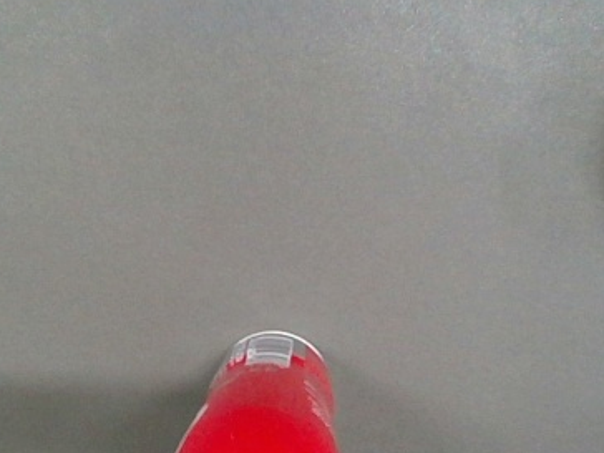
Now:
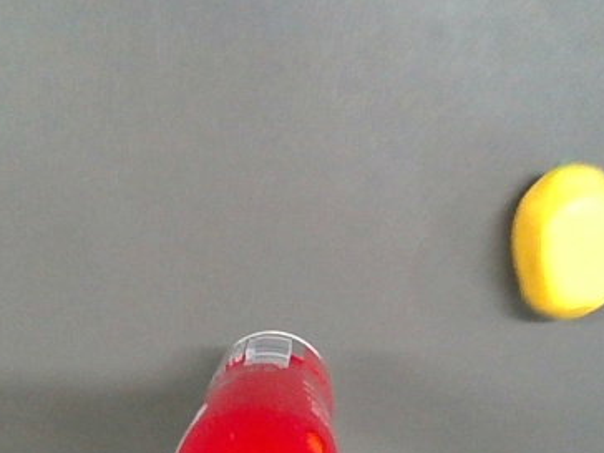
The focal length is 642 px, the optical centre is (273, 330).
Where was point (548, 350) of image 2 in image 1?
out of view
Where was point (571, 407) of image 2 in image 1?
out of view
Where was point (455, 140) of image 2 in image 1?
out of view
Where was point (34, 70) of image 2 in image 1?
out of view
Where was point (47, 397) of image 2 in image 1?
[12, 330]
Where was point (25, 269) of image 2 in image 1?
out of view
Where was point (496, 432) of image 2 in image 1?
out of view
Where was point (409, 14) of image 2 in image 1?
out of view
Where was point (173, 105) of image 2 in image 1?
out of view
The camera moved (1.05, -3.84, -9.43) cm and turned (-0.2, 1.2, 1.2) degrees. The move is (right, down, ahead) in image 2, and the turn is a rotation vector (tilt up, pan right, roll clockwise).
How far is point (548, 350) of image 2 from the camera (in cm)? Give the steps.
Same point in image 1: out of view, so can't triangulate
Estimated depth ~ 38.0 cm
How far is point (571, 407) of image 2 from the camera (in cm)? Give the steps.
Same point in image 1: out of view, so can't triangulate
Estimated depth ~ 38.7 cm
